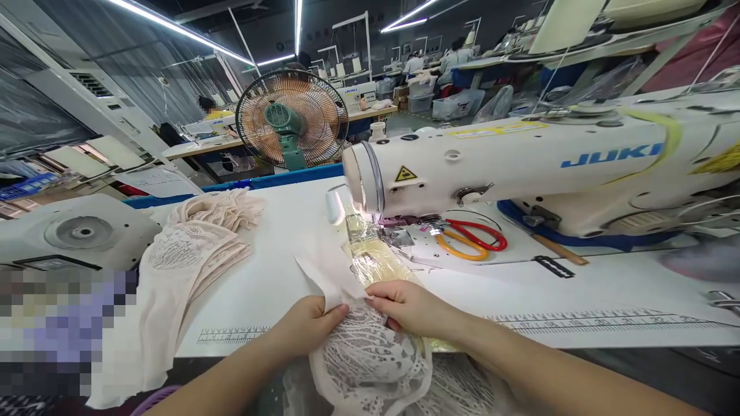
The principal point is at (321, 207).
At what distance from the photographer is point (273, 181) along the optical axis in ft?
2.435

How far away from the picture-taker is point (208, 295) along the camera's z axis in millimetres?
333

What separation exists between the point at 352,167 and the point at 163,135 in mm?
4113

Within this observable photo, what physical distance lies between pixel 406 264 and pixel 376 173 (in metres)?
0.230

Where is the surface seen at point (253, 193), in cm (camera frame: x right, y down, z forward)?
(-23.1, -6.2, 61.9)

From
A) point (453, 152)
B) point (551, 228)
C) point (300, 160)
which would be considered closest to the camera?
point (453, 152)

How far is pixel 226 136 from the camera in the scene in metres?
1.504

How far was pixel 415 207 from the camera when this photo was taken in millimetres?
242

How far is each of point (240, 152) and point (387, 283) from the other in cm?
188.5

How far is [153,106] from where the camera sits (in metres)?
3.058

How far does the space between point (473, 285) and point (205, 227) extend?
1.649 ft

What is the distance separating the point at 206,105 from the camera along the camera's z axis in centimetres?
207.8

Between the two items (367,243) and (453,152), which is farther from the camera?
(367,243)

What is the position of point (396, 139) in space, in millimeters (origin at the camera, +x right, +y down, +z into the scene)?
(80, -97, 195)

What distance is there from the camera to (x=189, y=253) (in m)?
0.358

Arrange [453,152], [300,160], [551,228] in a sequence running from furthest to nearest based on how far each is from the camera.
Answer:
[300,160]
[551,228]
[453,152]

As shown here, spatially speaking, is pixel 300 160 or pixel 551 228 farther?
pixel 300 160

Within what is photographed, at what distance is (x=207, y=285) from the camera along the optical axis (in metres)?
0.342

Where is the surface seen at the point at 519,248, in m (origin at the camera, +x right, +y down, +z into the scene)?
(0.324, 0.088, 0.298)

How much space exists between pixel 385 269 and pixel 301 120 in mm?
796

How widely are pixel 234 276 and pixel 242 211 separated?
8.04 inches

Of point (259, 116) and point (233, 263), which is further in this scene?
point (259, 116)

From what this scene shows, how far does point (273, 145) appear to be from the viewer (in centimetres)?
80.8
